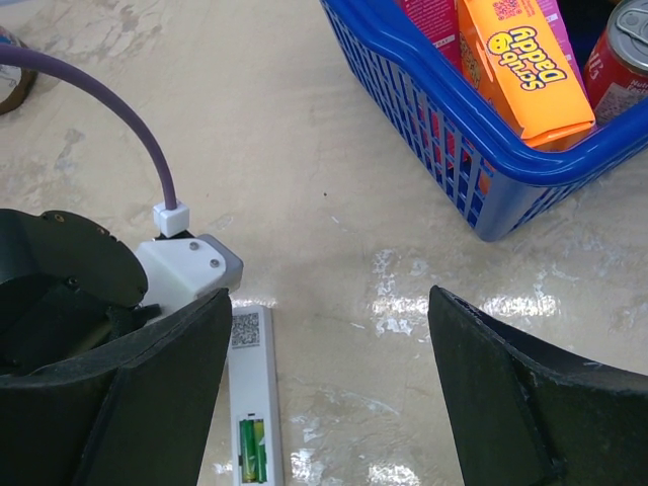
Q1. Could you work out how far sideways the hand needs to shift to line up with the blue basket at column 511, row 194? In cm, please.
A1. right by 9.4 cm

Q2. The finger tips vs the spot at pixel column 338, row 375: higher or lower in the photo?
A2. higher

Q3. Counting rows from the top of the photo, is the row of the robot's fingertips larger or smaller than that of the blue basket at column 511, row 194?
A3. larger

